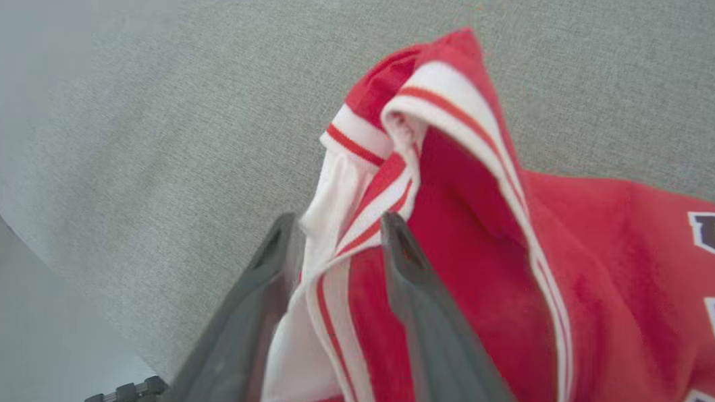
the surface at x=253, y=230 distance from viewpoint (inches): 8
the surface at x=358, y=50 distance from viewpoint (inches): 8
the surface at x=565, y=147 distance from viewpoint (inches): 7
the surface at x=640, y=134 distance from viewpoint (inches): 6
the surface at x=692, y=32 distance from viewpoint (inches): 7
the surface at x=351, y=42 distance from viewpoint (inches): 9
